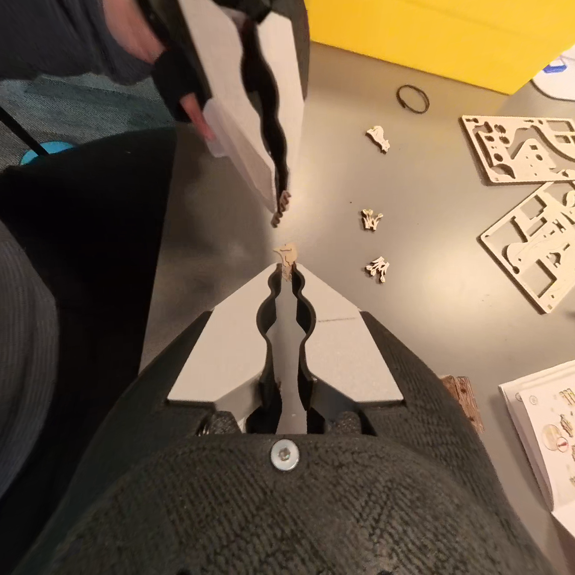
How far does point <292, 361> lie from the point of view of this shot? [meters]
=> 0.175
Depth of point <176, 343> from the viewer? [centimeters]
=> 8.2
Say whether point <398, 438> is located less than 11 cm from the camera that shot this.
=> yes
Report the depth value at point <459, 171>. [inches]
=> 9.9
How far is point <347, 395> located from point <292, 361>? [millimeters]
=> 113
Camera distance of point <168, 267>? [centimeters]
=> 17.8
